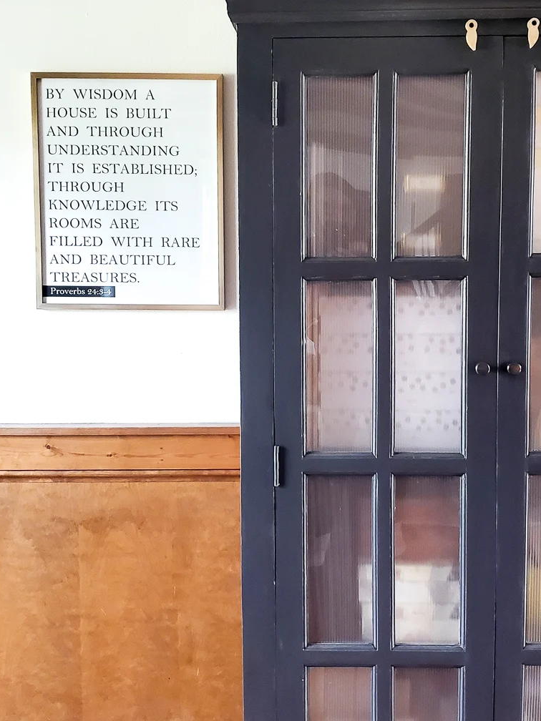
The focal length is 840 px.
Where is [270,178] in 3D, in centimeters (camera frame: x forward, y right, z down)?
(162, 0, -35)

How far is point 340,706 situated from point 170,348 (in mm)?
950

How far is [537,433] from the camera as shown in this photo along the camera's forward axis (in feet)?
5.41

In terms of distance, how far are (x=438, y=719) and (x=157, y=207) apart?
1.35 meters

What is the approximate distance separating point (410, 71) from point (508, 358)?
59 cm

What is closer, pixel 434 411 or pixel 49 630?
pixel 434 411

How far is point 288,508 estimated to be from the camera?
1695 millimetres

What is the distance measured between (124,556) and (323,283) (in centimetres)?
99

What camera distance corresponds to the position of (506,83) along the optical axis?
157cm

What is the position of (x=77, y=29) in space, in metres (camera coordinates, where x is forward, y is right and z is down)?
(2.10, -0.48, -0.82)

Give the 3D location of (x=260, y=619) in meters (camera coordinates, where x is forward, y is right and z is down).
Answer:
(1.72, -0.02, 0.53)

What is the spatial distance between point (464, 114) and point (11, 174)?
1.18 metres

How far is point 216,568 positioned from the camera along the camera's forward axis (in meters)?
2.19

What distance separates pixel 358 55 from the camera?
5.21 ft

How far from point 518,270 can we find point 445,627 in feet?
2.43

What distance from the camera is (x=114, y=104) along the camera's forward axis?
2.09m

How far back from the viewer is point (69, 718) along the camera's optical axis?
2250 millimetres

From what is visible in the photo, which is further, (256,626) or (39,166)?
(39,166)

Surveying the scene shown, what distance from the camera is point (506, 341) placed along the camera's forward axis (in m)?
1.62

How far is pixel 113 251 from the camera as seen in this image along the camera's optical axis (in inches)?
84.3

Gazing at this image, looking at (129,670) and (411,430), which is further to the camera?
(129,670)
